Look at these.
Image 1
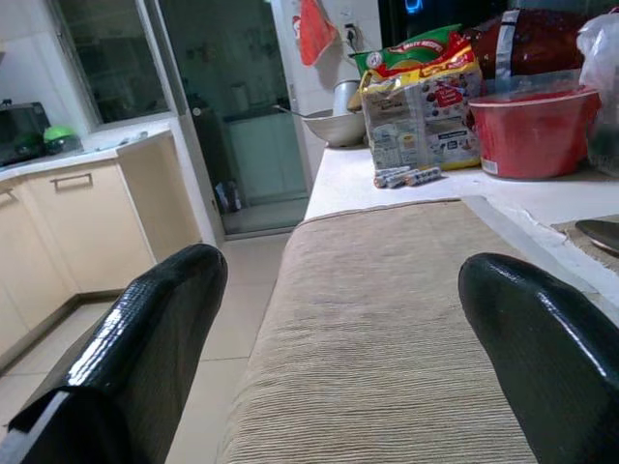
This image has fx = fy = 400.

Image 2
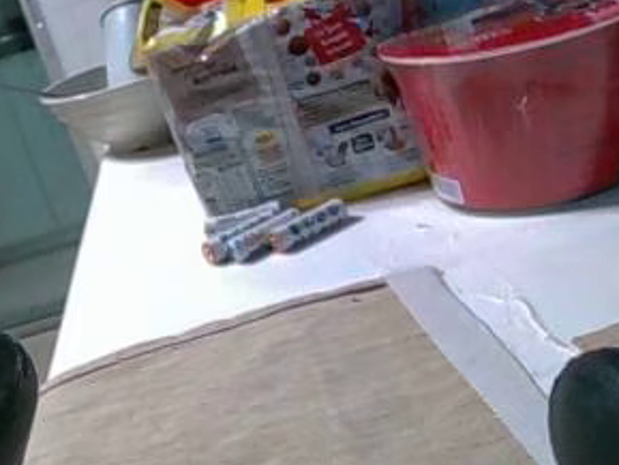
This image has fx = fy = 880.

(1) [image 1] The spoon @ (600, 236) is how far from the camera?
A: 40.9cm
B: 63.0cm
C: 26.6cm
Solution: C
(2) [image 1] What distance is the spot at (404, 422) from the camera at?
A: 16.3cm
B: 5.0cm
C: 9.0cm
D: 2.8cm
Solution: A
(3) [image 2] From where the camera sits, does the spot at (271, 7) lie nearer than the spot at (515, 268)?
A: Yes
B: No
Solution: B
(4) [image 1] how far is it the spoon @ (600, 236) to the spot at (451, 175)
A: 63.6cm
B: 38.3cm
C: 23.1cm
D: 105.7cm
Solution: C
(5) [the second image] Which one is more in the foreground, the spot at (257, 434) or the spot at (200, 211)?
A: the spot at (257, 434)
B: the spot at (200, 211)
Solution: A
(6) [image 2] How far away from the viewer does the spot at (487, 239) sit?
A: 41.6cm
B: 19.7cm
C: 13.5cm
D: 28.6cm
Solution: A
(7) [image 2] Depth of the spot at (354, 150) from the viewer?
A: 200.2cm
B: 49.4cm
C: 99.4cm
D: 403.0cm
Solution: B
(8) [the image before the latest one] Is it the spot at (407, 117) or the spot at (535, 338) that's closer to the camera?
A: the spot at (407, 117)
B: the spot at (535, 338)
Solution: B
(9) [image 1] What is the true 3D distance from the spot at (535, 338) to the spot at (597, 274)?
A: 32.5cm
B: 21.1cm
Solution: B
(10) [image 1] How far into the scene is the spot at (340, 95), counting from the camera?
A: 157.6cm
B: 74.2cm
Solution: B
